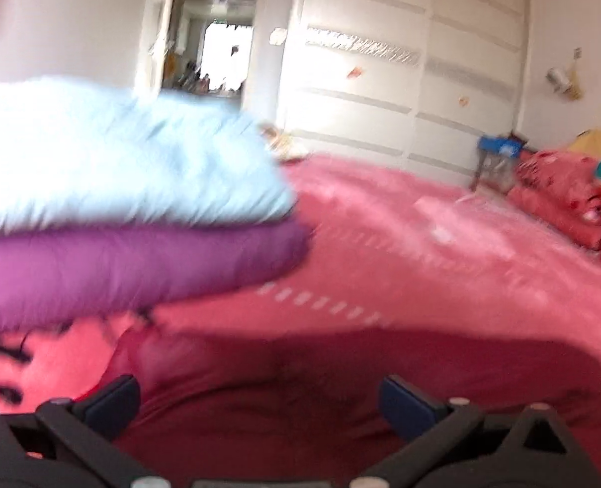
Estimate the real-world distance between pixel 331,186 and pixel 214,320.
21.7 in
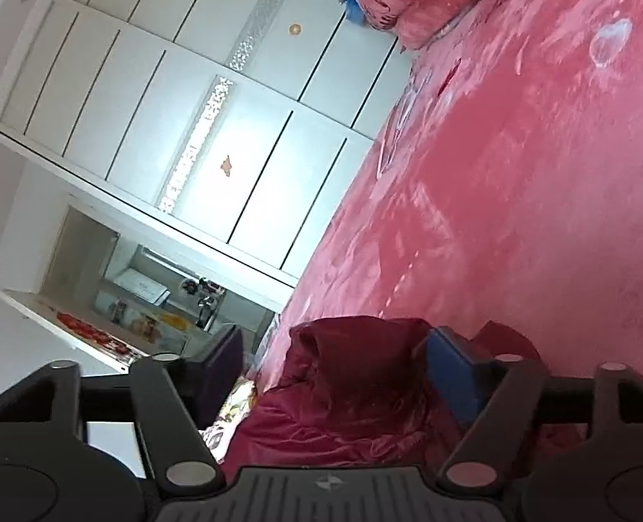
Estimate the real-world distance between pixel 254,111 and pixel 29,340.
78.5 in
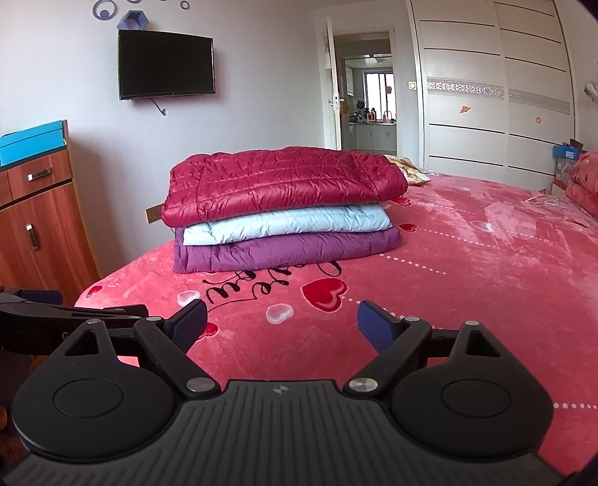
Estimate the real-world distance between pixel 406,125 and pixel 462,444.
116.3 in
